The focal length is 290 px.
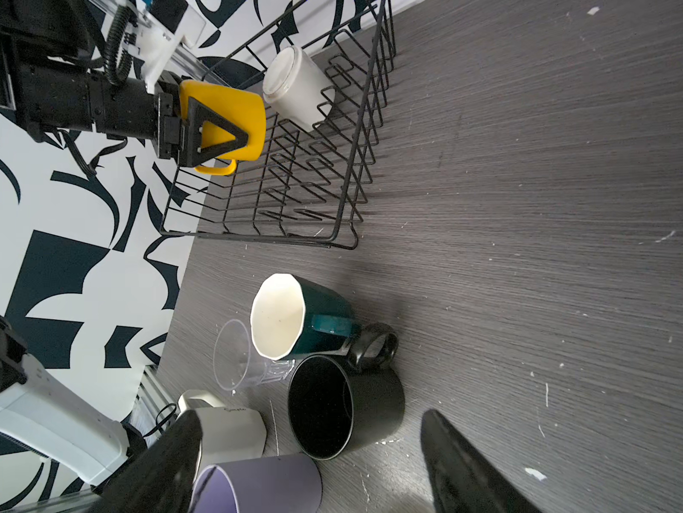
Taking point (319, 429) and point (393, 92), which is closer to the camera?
point (319, 429)

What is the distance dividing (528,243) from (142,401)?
81.2 cm

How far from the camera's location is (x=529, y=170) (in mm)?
296

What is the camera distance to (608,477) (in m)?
0.22

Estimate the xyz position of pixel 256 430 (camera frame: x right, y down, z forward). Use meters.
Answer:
(-0.121, 0.228, 0.392)

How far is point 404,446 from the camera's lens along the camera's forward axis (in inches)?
11.86

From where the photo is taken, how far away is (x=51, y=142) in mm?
506

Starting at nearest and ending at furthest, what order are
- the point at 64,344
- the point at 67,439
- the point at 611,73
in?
1. the point at 611,73
2. the point at 67,439
3. the point at 64,344

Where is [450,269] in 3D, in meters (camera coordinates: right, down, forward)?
(0.113, 0.013, 0.317)

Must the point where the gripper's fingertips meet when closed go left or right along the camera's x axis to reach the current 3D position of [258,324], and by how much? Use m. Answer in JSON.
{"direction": "left", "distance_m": 0.087}

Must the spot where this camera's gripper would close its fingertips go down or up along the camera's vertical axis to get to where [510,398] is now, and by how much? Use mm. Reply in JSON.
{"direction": "down", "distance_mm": 62}

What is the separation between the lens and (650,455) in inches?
8.30

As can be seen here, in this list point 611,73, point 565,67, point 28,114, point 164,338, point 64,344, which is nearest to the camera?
point 28,114

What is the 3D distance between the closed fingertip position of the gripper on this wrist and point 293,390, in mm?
210

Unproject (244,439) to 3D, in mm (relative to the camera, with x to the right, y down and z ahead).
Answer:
(-130, 226, 368)

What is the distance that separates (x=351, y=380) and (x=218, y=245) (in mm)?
487

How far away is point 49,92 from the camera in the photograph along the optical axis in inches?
9.42

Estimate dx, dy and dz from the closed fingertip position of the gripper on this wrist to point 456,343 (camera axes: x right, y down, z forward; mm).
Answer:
(120, 29, 202)

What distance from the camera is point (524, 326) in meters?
0.27

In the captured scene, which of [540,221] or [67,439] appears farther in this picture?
[67,439]

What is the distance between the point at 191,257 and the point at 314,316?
54.7 centimetres

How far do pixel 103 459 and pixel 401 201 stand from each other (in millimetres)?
527

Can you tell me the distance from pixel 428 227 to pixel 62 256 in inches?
27.54

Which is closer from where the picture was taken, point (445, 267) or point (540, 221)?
point (540, 221)

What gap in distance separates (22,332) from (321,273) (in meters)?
0.61

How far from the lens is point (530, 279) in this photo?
0.27 metres

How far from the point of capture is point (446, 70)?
381 mm
